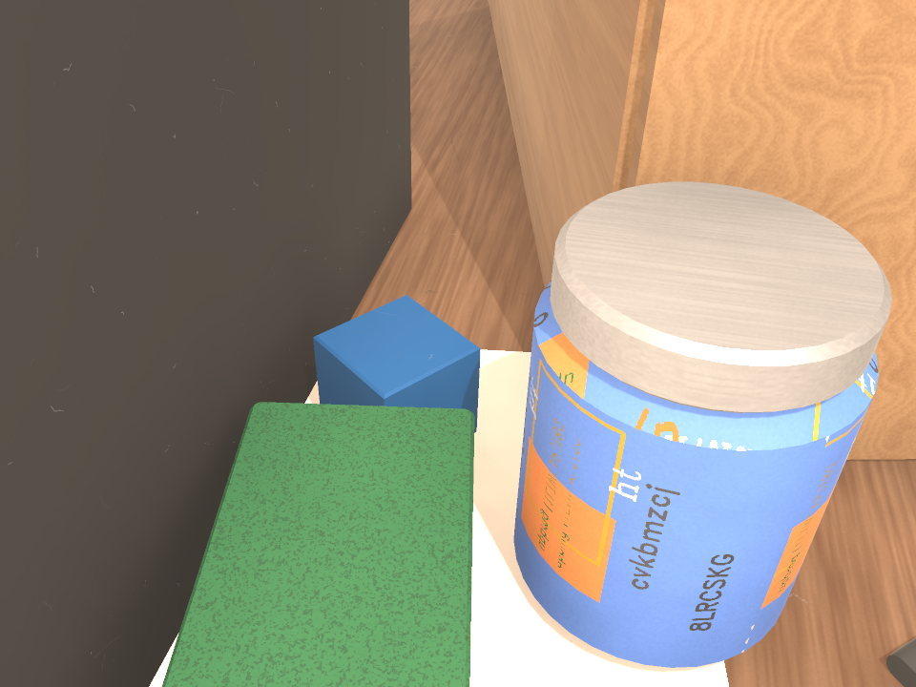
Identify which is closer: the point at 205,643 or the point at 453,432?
the point at 205,643

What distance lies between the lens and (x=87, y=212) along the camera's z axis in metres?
0.15

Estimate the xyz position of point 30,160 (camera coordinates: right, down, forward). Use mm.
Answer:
(-68, -29, 137)

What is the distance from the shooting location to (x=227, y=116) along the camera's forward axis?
0.20 metres

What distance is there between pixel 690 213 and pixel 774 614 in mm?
99

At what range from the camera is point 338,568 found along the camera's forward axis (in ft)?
0.62

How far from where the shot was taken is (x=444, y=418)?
229mm

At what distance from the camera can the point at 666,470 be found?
0.17 m

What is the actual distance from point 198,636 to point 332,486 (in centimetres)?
4.7

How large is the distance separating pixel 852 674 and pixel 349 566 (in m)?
0.13

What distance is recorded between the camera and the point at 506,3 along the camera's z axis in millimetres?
496

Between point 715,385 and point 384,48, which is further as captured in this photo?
point 384,48

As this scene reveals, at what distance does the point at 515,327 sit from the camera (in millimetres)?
325

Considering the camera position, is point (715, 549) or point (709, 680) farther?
point (709, 680)

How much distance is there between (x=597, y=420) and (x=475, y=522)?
88 mm

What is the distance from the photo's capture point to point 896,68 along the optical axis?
19.3cm

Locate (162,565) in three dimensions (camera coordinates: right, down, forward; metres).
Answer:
(-0.069, 0.052, 0.204)
